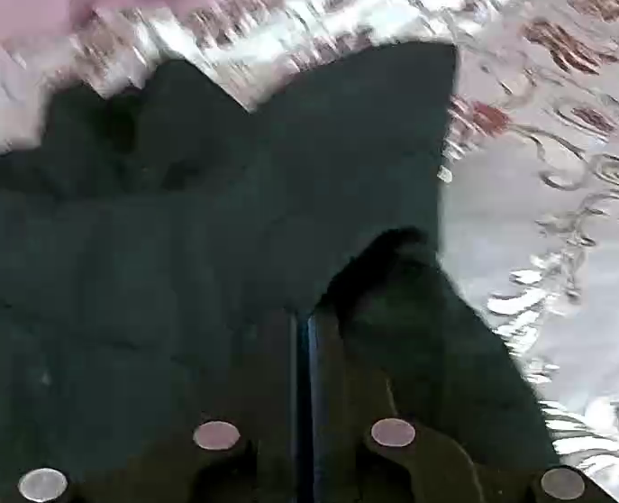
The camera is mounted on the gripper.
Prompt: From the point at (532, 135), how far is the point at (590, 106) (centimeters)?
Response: Approx. 11.5 cm.

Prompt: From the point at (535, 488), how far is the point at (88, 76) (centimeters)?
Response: Approx. 80.3 cm.

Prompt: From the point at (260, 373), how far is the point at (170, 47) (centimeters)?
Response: Approx. 77.1 cm.

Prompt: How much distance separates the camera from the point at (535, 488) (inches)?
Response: Approx. 2.7 in.

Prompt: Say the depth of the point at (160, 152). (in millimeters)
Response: Approx. 423 mm.

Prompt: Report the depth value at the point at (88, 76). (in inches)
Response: Approx. 28.9 in.

